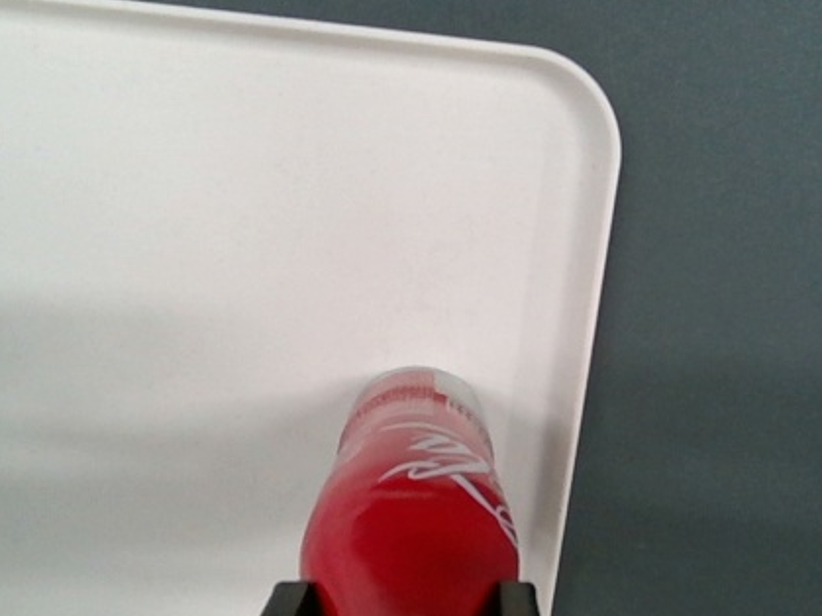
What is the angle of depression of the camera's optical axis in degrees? approximately 80 deg
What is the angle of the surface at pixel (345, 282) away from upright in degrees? approximately 90 deg
